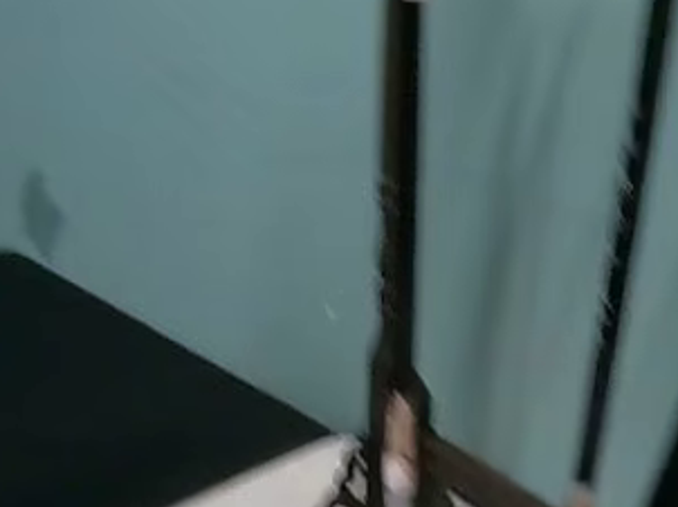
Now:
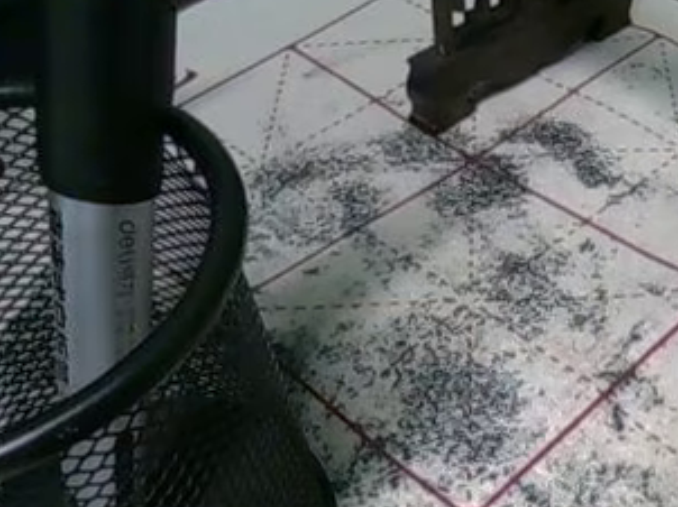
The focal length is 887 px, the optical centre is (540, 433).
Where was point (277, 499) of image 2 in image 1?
out of view
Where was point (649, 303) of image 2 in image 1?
out of view
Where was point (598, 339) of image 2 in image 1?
out of view
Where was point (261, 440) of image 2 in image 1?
out of view
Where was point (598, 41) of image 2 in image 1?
out of view
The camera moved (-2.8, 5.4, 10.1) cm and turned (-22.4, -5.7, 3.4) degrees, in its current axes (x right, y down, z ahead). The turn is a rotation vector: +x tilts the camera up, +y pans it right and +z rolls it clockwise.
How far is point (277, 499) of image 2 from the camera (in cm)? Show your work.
In image 1: out of view, so can't triangulate
Estimated depth ≈ 17.7 cm
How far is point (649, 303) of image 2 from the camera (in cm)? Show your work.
In image 1: out of view, so can't triangulate
Estimated depth ≈ 25.5 cm
